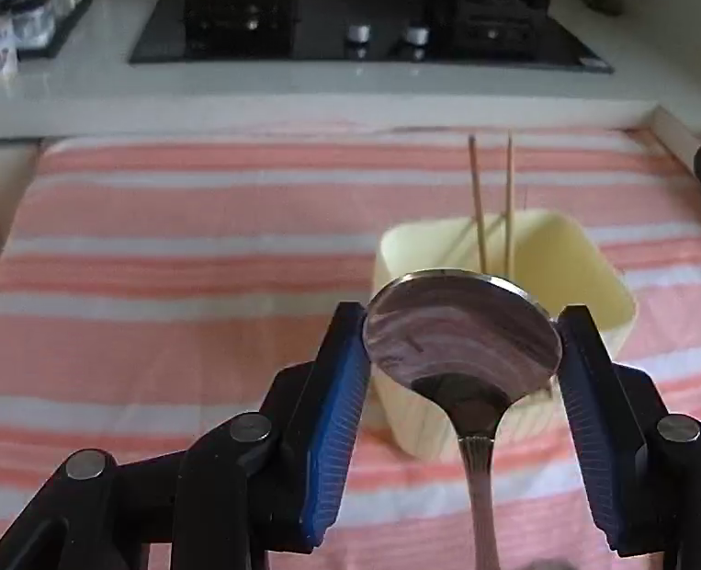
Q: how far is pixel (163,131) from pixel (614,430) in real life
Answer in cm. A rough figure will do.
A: About 68cm
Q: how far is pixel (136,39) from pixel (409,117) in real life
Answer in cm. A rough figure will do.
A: About 43cm
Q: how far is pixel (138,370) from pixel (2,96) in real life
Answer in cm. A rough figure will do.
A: About 45cm
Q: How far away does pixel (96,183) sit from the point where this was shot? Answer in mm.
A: About 597mm
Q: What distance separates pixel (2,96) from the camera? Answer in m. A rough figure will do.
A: About 0.62m
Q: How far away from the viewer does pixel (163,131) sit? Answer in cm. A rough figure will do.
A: About 67cm
